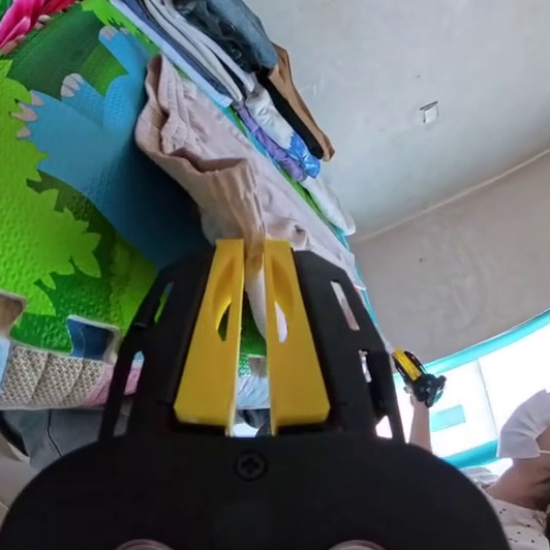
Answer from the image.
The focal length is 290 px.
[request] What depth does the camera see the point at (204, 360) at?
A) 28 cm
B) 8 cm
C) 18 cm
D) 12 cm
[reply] B) 8 cm
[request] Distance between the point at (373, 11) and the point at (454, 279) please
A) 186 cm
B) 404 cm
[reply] A) 186 cm
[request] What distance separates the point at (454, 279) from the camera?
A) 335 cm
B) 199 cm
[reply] B) 199 cm
